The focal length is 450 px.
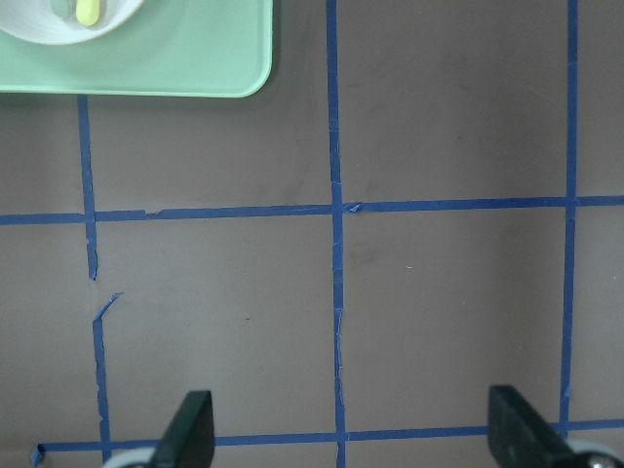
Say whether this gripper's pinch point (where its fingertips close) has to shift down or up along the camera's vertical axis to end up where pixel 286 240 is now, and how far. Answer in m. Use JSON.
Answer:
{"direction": "up", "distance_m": 0.053}

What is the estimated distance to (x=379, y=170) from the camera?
0.45 meters

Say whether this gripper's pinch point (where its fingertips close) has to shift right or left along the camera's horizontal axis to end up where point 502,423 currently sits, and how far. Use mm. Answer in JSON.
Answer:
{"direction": "right", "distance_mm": 44}

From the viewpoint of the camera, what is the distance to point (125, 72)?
1.414 ft

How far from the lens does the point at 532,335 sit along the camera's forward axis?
18.55 inches

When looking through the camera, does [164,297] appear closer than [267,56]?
No

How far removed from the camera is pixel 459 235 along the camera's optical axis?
18.03 inches

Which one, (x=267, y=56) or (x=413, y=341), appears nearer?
(x=267, y=56)

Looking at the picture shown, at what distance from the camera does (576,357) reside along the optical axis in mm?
475

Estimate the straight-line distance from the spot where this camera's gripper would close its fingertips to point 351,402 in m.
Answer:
0.34

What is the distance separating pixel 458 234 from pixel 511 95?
14.6 centimetres

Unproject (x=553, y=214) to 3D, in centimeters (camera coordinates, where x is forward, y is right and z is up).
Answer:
(45.8, 24.3, 2.2)

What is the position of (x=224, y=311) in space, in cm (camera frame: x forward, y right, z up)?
(46.0, -9.0, -7.7)

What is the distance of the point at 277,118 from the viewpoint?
441mm

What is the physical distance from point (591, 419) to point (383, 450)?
22.6 centimetres

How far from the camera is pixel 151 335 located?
0.46 meters

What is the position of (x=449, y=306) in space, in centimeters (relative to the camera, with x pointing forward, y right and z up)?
(46.6, 14.1, -7.3)

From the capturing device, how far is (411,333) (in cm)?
46.8

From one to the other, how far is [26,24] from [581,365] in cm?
64.8

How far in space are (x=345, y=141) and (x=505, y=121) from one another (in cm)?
16.0

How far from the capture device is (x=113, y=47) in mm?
428

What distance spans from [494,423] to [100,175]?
0.42 m

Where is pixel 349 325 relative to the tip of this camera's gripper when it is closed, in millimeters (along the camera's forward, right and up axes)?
(304, 25, -34)

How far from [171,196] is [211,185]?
4.1 centimetres
